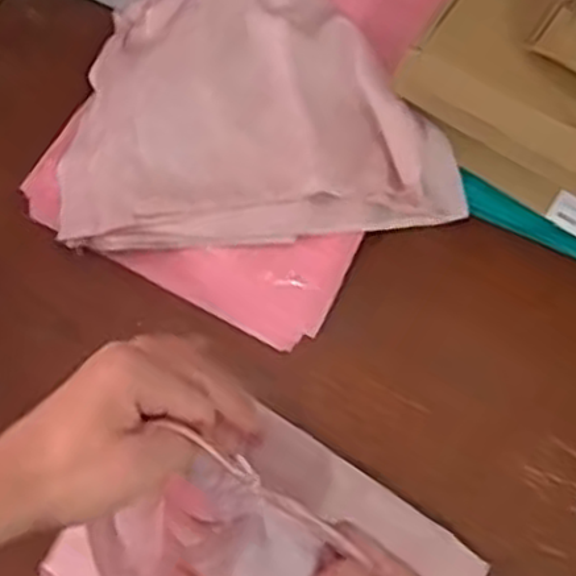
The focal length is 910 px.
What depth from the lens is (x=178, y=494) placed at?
57.9 centimetres

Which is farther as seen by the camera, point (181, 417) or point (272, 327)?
point (272, 327)

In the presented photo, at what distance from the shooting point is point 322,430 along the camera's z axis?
719 mm

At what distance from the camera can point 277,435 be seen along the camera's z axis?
2.152 feet

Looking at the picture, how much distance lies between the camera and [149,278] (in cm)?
73.9

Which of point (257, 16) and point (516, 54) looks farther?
point (257, 16)

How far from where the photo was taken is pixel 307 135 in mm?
754

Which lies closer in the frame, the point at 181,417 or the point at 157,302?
the point at 181,417

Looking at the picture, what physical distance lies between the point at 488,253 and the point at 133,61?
34.7cm

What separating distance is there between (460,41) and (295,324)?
0.852 feet

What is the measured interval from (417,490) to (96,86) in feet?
1.405

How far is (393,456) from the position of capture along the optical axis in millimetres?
707

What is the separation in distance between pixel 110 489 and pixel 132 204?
338 millimetres

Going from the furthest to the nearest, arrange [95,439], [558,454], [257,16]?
[257,16]
[558,454]
[95,439]

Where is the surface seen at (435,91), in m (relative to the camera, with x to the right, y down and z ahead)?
(0.115, -0.153, 0.702)

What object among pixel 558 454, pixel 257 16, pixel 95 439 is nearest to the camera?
pixel 95 439

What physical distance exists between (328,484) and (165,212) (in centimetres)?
24.7

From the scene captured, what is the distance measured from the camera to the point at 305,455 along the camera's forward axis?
2.158ft

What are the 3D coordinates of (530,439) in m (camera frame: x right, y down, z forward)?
(0.178, 0.110, 0.699)

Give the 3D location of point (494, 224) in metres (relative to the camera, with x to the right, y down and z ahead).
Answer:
(0.173, -0.054, 0.772)

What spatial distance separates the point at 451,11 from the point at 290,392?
0.332 meters

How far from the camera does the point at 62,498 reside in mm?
436

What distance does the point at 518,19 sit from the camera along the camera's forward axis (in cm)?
71.8
